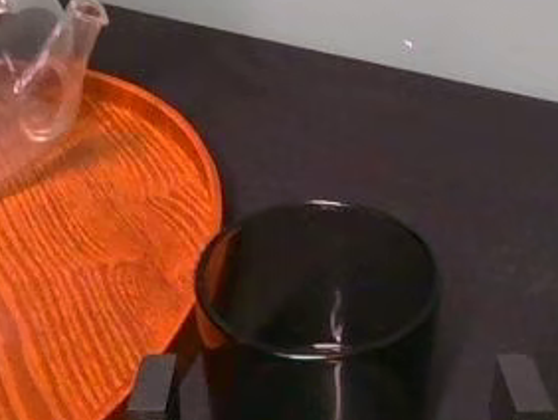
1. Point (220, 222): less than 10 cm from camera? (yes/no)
no
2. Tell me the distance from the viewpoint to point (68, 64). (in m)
0.329 m
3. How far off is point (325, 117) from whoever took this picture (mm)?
411 mm
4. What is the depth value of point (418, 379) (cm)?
21.5 cm
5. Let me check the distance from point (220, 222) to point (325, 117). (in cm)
11.7 cm
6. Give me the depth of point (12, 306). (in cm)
29.6 cm
